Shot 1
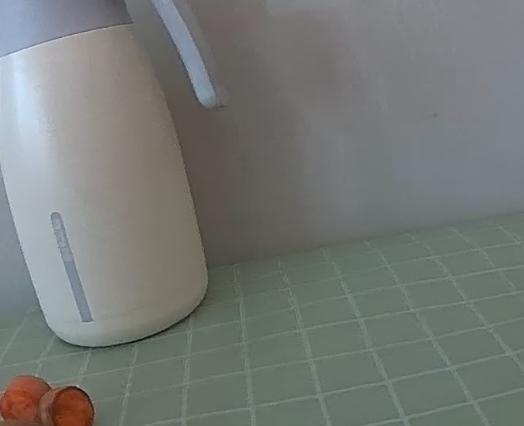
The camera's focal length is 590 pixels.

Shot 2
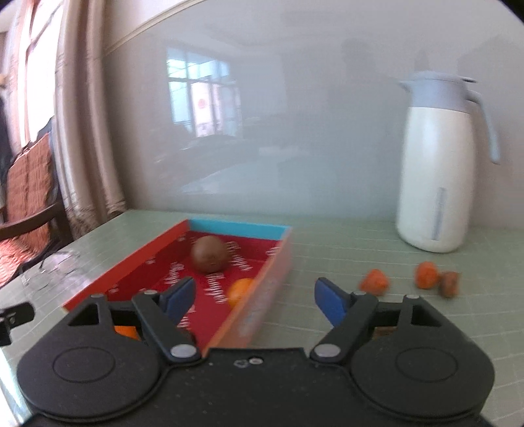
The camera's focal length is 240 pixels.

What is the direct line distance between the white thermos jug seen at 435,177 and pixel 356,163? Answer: around 0.171 meters
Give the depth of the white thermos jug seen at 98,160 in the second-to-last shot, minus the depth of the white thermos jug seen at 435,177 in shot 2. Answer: 0.099 meters
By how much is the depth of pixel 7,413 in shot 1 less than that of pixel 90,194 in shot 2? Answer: 0.308 meters
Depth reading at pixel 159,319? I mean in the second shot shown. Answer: around 0.071 meters
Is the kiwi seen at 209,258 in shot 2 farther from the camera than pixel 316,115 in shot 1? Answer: no
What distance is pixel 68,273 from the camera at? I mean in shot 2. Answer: around 0.335 meters
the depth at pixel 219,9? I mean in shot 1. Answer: around 0.456 meters
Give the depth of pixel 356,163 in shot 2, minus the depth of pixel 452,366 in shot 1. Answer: 0.117 meters
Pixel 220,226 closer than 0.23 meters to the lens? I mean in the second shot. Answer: no
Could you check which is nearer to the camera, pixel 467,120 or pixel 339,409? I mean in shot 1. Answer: pixel 339,409
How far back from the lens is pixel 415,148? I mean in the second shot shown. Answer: around 0.279 meters
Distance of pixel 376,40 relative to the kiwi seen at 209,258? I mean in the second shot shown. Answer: around 0.458 meters
